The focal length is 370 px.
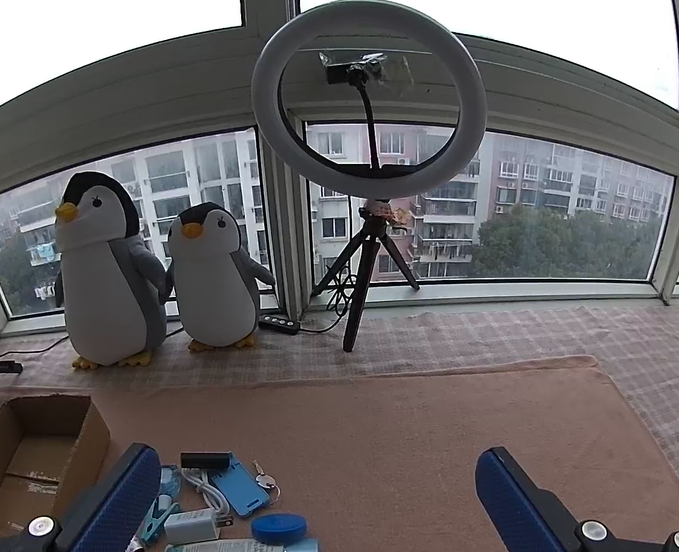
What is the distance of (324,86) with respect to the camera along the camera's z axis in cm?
45.1

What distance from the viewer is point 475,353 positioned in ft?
1.73

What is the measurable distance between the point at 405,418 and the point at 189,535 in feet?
0.89

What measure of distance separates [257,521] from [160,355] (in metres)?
0.35

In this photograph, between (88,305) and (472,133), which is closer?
(472,133)

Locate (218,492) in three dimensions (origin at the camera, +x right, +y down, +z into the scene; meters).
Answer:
(-0.116, 0.204, 0.302)

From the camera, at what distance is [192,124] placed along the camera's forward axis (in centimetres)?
48.3

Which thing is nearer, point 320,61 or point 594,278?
point 320,61

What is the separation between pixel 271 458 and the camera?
1.188 ft

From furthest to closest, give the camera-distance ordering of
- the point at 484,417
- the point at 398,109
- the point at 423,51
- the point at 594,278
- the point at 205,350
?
the point at 594,278 > the point at 205,350 > the point at 398,109 > the point at 423,51 > the point at 484,417

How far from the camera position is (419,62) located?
443 mm

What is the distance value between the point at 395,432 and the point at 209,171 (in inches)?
18.41

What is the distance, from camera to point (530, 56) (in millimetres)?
446

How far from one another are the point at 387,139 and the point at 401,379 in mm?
365

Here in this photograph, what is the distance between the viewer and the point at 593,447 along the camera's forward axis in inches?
13.65

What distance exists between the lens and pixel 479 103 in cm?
33.5

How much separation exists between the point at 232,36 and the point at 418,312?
521 millimetres

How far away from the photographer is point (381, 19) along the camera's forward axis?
295 millimetres

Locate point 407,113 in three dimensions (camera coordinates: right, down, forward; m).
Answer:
(0.099, -0.240, 0.507)

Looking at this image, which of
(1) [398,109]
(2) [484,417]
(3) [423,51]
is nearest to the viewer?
(2) [484,417]

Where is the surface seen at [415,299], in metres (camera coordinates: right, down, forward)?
(0.133, 0.039, 0.647)

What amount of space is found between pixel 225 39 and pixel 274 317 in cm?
43.8

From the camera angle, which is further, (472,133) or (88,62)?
(88,62)
